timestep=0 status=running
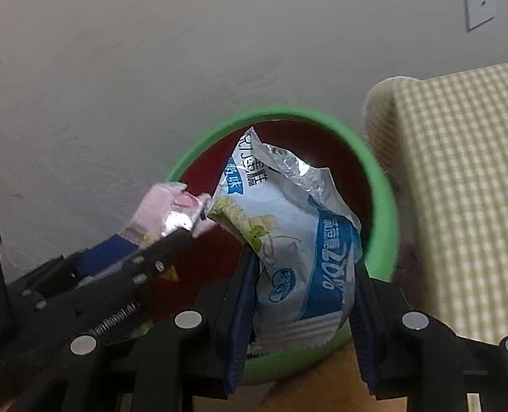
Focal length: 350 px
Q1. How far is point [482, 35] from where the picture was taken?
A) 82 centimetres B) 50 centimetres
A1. B

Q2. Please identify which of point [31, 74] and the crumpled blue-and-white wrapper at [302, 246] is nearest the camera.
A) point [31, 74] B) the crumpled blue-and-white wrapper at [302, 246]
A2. B

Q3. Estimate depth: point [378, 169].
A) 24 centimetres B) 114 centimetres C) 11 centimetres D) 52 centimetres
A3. A

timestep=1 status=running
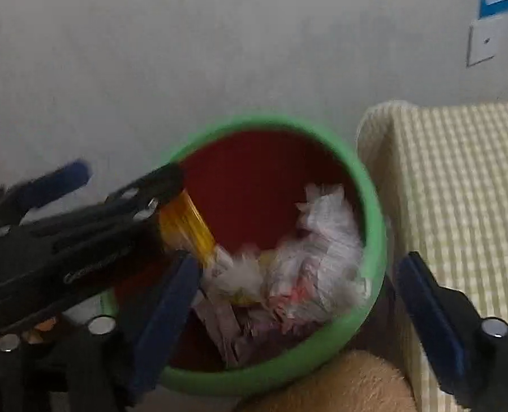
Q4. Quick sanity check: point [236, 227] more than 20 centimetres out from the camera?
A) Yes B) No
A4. A

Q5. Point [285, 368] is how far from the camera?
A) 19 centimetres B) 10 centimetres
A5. A

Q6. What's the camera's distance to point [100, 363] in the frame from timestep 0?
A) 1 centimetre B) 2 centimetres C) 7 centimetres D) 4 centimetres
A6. C

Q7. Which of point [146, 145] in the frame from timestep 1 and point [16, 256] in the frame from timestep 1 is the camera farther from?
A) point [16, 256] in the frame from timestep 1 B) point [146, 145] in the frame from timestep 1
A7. B

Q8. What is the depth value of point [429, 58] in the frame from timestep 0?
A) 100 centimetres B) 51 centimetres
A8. B

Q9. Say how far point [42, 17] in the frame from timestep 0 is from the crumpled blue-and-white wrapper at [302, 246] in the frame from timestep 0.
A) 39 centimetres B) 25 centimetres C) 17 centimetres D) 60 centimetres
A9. A

